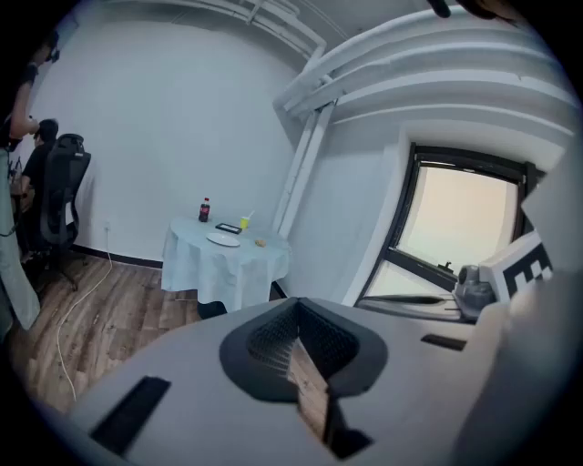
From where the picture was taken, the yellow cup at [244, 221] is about 99.6 cm away.
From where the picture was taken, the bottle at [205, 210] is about 80.3 cm away.
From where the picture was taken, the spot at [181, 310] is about 82.9 cm away.
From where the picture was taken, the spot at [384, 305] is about 11.4 cm away.
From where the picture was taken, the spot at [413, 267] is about 78.1 cm away.
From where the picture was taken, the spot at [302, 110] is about 113.0 cm away.
